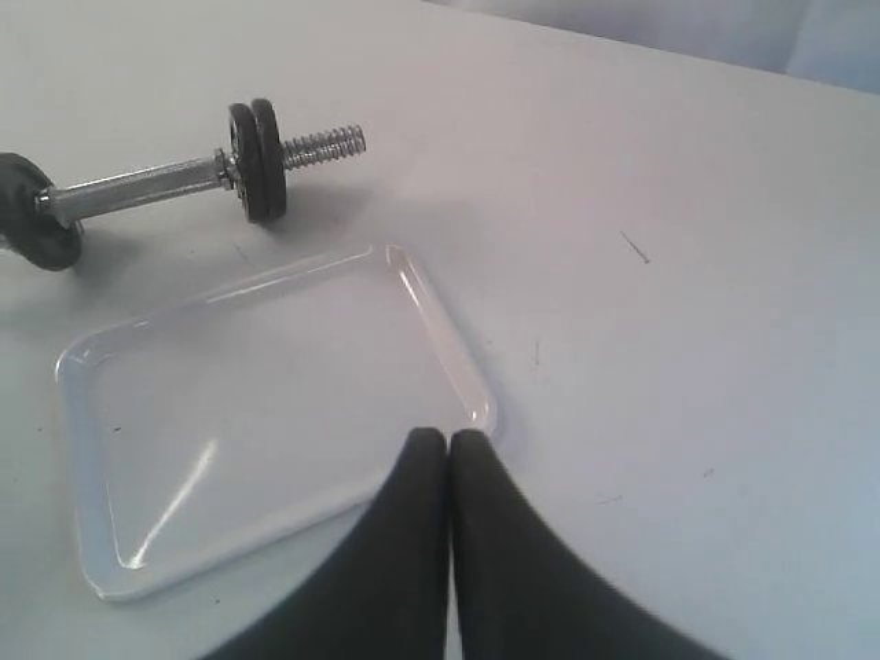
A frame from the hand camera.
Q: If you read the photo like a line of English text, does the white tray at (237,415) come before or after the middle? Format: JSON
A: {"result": "before"}
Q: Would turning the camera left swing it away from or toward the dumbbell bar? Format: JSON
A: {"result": "toward"}
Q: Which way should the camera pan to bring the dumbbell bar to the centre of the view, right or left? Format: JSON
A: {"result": "left"}
